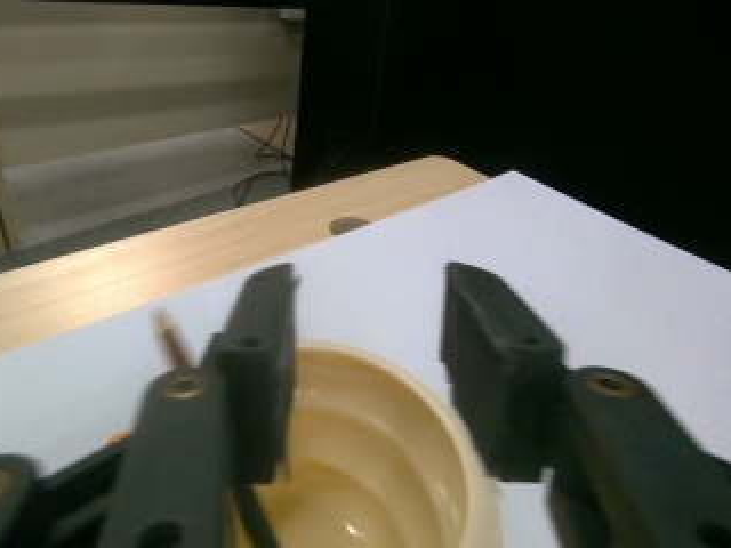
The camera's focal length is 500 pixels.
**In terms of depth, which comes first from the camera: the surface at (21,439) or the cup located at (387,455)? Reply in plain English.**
The cup located at (387,455), by the look of it.

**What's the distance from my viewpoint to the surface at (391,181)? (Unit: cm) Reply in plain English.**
Its depth is about 56.1 cm.

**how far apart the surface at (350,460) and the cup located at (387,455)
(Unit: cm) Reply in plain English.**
Roughly 1.5 cm in a straight line.

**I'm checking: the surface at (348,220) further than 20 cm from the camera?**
yes

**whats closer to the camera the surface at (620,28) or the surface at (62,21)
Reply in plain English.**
Pretty sure it's the surface at (620,28).

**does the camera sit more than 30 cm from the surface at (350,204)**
yes

